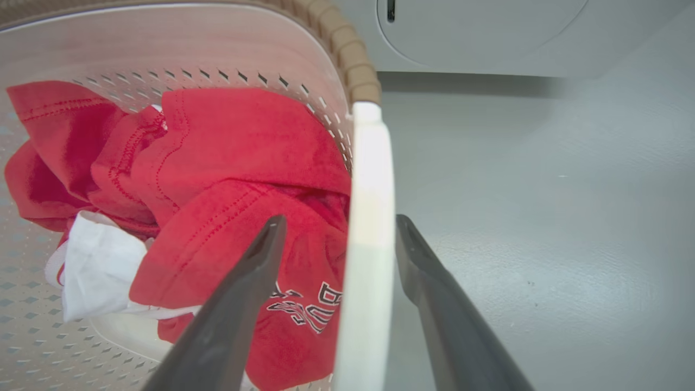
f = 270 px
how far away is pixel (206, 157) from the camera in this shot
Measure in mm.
I'd say 136 millimetres.
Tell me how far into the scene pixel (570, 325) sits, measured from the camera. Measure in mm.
Roughly 185 millimetres.
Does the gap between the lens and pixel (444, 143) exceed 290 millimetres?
No.
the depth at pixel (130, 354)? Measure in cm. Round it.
Somewhere near 20 centimetres.
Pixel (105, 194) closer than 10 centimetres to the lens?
No.
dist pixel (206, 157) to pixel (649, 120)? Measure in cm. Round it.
Around 31 centimetres, point to point.
